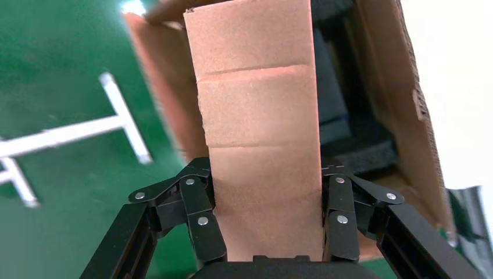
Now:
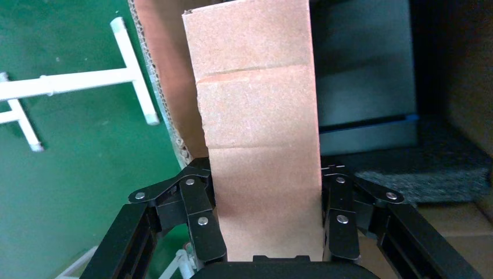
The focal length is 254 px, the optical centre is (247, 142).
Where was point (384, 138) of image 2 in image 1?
[327, 135]
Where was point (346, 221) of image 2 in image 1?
on the gripper
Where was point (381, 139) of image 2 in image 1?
[325, 137]
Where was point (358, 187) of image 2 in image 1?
on the gripper
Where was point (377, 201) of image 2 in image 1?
on the gripper
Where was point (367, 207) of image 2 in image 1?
on the gripper
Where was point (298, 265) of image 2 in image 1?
on the gripper
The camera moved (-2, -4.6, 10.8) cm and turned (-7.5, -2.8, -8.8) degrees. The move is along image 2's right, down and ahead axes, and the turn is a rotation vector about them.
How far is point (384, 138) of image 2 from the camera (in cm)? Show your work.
Same point in image 1: (327, 135)
Lens distortion: small
Without the rotation = (327, 135) rotated by (7.5, 2.8, 8.8) degrees = (344, 115)
Parallax in x = 344 - 384 = -40 px
Pixels from centre = 344 - 247 = 97 px
Depth = (focal length × move right - pixels from centre × move ahead) / parallax = (254 × (-2) - 97 × 10.8) / (-40) = (-508 - 1047.6) / (-40) = -1555.6 / (-40) = 38.9 cm
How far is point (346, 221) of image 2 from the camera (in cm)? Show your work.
Same point in image 1: it moves with the camera, so can't triangulate
Depth ≈ 9.6 cm
